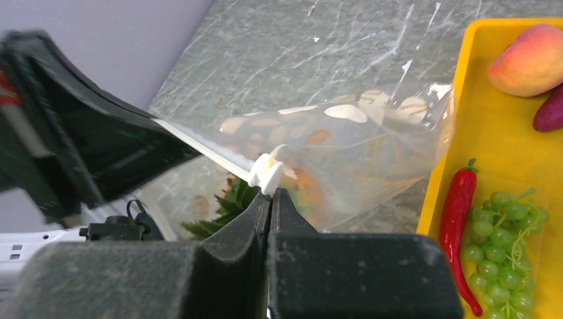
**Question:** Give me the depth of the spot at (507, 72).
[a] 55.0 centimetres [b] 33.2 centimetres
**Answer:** b

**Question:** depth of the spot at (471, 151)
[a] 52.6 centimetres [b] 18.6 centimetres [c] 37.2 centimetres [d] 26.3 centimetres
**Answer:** c

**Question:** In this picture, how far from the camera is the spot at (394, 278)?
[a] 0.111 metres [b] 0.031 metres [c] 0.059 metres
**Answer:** b

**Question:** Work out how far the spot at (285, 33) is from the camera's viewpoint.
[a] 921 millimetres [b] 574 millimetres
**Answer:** b

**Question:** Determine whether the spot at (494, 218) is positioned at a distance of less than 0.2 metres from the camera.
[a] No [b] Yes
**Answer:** a

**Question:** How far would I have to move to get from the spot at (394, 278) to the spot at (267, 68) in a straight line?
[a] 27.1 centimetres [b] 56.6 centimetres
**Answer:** b

